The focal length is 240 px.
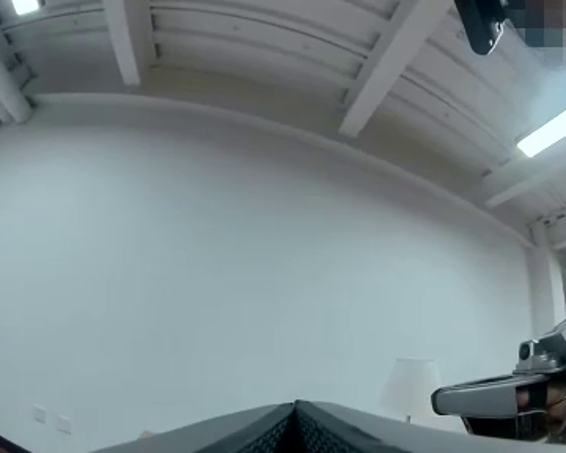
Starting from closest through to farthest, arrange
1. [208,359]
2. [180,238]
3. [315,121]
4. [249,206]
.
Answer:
[208,359] → [180,238] → [249,206] → [315,121]

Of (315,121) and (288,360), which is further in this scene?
(315,121)

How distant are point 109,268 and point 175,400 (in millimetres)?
772

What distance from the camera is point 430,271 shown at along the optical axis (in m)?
1.490

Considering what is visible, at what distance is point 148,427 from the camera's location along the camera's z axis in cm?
85.3

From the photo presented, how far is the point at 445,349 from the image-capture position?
129.5cm

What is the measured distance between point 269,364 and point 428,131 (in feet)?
6.491

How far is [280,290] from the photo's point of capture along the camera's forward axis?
1.240m

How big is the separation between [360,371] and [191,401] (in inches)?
37.47

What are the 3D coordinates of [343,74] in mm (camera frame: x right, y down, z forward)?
(377, -1016, 1463)

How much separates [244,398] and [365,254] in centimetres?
109.6

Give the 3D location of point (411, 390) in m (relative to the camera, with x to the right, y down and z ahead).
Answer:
(0.340, 0.423, 0.475)

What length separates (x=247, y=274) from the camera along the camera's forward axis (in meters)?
1.241

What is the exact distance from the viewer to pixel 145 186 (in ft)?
4.314

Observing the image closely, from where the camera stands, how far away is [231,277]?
1219mm

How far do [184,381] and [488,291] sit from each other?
7.734 feet

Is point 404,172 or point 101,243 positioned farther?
point 404,172

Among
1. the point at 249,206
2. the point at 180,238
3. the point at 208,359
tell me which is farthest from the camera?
the point at 249,206

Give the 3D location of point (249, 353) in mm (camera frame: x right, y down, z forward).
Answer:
(-182, 637, 1088)

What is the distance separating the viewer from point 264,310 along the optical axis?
118.4cm

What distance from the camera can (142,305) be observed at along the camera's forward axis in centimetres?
108.0

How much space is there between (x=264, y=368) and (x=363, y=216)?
1116 mm

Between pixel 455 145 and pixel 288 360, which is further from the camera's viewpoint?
pixel 455 145
